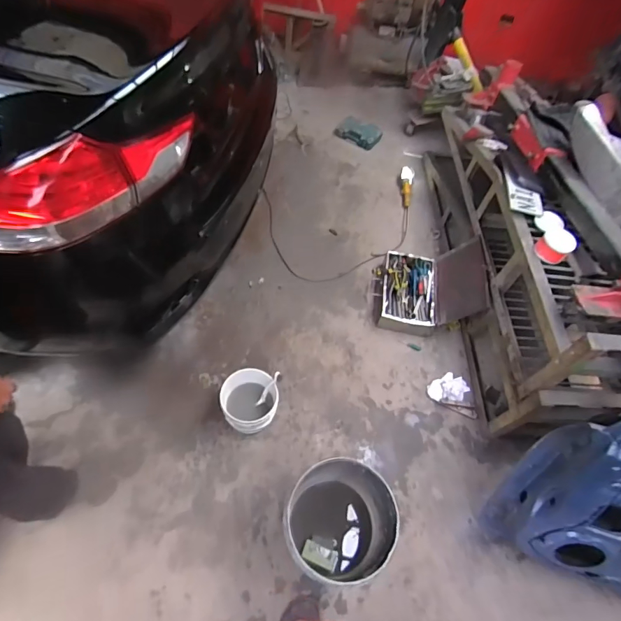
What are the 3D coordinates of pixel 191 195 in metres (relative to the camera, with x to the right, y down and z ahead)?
(-0.374, -0.360, 1.243)

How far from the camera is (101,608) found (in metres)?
1.13

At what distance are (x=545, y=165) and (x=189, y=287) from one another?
1375 mm

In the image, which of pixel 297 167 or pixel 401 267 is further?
pixel 297 167

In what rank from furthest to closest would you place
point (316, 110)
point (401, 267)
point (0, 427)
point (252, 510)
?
1. point (316, 110)
2. point (401, 267)
3. point (252, 510)
4. point (0, 427)

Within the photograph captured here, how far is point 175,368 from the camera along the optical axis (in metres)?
1.53

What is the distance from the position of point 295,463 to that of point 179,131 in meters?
1.10

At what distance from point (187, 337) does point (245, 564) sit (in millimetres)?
816

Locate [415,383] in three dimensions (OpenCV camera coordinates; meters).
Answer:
(0.418, 0.292, 1.586)

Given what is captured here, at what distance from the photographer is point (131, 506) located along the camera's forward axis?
1271mm

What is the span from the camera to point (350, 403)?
1.54 metres

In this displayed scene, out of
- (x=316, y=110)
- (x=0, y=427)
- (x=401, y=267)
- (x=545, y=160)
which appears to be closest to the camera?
(x=0, y=427)

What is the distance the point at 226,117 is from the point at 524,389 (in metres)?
1.31

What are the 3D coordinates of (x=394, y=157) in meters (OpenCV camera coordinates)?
(0.492, -0.892, 2.316)

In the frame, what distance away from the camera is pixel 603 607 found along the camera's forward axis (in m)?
1.22

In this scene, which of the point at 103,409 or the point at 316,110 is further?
the point at 316,110

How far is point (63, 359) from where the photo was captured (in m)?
1.51

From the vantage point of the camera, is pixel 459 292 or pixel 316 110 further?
pixel 316 110

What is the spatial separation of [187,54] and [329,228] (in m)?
1.04

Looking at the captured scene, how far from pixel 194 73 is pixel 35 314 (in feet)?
2.67

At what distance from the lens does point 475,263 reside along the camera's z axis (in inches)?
63.95

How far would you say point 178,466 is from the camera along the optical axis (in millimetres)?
1368

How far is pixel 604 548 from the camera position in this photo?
3.542ft
